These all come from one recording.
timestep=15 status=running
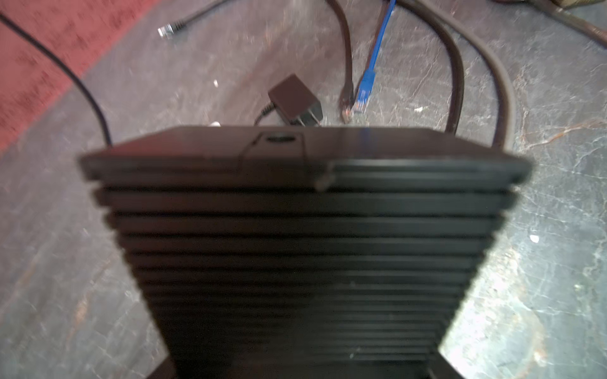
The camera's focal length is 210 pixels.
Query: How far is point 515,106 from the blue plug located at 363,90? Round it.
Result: 0.13m
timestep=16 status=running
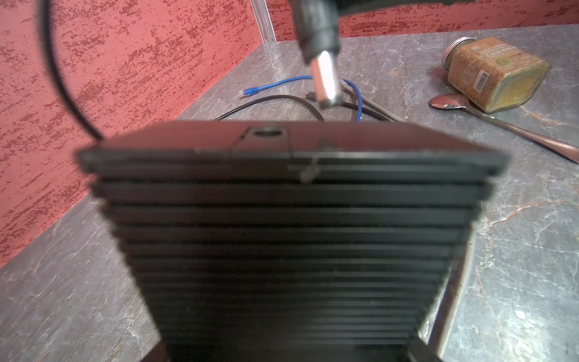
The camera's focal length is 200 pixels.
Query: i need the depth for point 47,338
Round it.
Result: 0.25m
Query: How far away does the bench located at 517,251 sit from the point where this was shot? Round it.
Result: 0.17m
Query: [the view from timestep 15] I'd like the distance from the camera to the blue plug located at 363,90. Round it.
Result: 0.21m
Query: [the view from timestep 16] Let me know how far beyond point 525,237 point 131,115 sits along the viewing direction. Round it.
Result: 0.29m
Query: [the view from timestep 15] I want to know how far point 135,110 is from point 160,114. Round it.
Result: 0.05m
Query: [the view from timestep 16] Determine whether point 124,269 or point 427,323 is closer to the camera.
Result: point 427,323
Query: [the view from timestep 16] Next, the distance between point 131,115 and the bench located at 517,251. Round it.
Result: 0.65m
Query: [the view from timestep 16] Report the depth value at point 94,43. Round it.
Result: 0.39m
